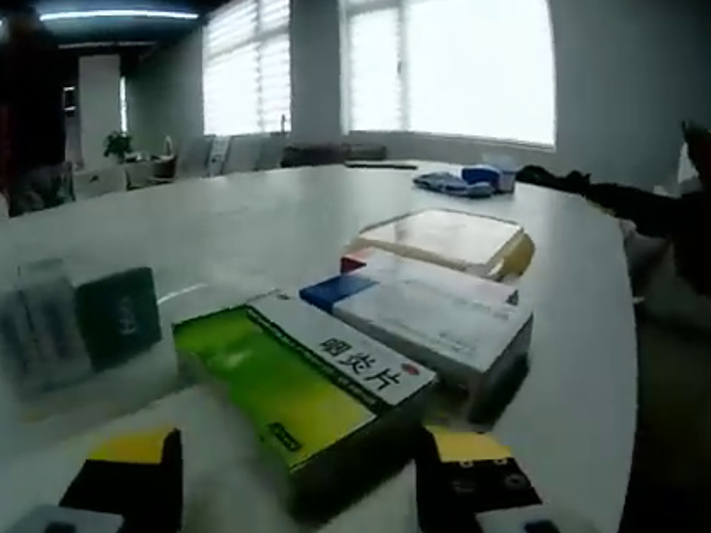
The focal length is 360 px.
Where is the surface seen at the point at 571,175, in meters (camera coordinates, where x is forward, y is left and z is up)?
(1.225, -0.871, 0.350)

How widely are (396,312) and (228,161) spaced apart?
4.635ft

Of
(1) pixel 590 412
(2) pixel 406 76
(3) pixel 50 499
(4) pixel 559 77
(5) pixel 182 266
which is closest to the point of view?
(3) pixel 50 499

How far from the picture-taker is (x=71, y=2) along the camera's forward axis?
2.296 meters

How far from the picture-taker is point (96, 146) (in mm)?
4574

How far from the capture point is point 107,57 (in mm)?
4263

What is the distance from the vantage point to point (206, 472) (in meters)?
0.124

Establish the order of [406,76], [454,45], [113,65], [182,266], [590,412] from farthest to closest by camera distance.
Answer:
1. [113,65]
2. [406,76]
3. [454,45]
4. [182,266]
5. [590,412]

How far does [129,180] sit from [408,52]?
278.9 centimetres

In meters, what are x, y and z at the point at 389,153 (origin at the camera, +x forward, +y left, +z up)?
(2.843, -0.293, 0.913)

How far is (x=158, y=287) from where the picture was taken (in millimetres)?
297

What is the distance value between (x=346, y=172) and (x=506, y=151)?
1.512 meters

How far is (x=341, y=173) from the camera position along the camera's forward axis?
1.187 meters

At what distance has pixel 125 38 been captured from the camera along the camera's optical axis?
4.044 meters

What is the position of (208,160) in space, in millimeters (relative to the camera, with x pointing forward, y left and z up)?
(2821, 1243, 916)

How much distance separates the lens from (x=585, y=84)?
68.44 inches

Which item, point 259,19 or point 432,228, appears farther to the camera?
point 259,19

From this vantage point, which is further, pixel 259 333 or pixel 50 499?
pixel 259 333

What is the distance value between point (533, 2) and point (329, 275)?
101.71 inches

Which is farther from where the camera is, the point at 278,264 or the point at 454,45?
the point at 454,45

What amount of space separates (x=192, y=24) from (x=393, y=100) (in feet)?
12.220

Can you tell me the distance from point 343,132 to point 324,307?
3.060 metres

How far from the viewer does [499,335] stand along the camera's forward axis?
0.181 metres
